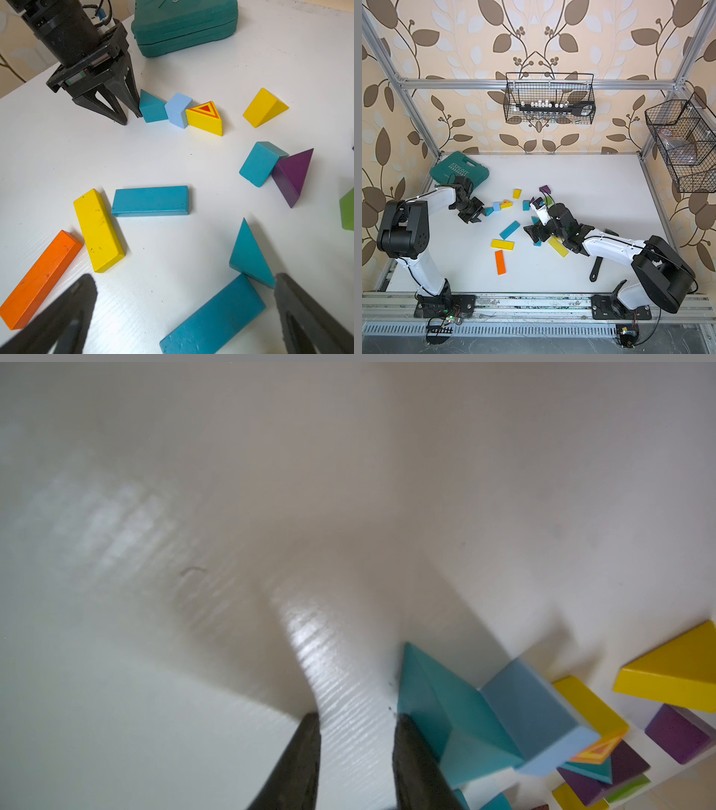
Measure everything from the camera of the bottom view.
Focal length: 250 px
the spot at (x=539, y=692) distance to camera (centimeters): 10.0
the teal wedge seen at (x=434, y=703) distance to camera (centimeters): 7.7
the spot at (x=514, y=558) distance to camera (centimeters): 7.9
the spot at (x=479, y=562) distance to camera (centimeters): 7.7
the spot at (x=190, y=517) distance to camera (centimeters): 5.0
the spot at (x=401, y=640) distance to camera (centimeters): 8.5
